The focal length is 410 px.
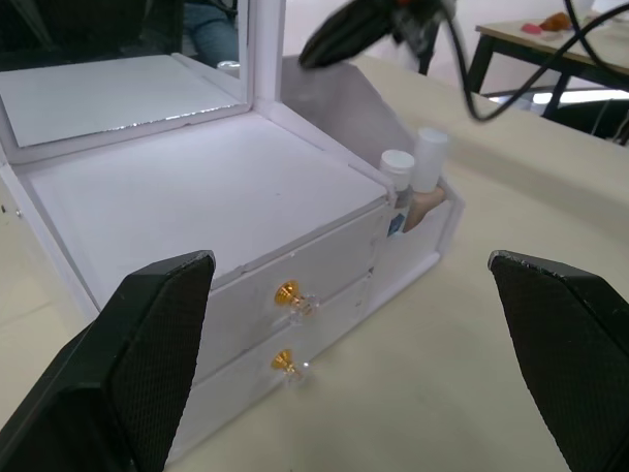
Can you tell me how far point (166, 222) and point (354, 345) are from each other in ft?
0.544

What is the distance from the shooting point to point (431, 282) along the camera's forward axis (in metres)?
0.354

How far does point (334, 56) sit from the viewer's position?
1.099ft

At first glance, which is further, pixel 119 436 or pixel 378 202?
pixel 378 202

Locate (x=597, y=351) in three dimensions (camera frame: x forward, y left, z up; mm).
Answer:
(64, -45, -19)

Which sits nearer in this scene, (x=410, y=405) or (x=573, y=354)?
(x=573, y=354)

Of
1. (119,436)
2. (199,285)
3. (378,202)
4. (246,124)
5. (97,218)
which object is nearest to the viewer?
(119,436)

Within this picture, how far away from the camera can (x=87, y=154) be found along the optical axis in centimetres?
22.7

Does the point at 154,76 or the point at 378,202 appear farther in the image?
the point at 154,76

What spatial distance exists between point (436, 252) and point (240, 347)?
0.717 ft

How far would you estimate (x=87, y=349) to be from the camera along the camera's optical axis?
0.194ft

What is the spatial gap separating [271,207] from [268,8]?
130mm

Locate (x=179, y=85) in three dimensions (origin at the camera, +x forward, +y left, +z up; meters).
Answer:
(0.290, 0.098, 0.109)

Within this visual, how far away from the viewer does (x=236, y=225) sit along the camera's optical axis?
0.633 feet

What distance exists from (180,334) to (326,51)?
1.016ft

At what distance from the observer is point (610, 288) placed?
2.79 inches

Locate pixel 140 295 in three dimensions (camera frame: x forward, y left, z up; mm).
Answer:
(70, 30, -10)

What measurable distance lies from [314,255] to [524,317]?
0.411 feet

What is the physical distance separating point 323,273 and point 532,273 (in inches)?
5.56

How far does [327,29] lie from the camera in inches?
12.90

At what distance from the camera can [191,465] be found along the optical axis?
0.219 meters

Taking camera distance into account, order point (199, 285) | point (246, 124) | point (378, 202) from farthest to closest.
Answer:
point (246, 124), point (378, 202), point (199, 285)

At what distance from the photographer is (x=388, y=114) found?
334 millimetres
